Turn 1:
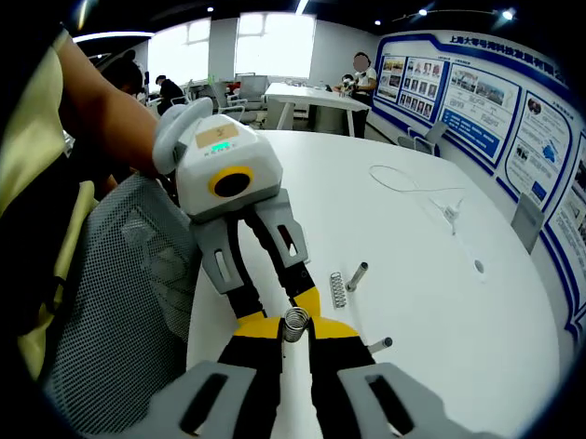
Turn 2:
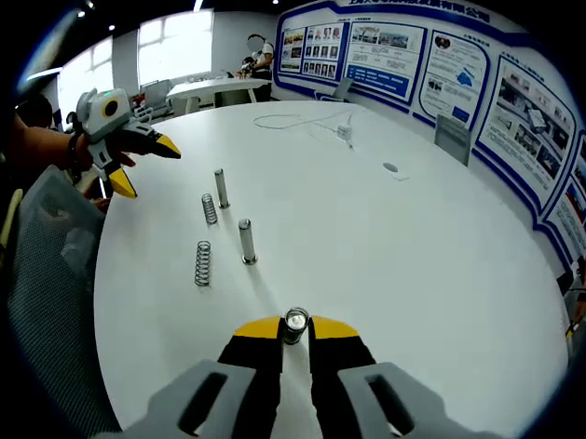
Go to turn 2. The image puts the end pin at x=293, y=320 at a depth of 11.7 centimeters.
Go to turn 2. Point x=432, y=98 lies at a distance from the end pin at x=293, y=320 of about 230.9 centimeters.
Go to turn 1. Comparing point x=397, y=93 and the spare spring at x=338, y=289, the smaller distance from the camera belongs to the spare spring at x=338, y=289.
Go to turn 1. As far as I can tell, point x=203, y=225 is 14.6 centimeters from the camera.
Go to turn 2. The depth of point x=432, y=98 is 134.9 centimeters.
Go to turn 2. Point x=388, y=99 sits 184.9 centimeters from the camera.
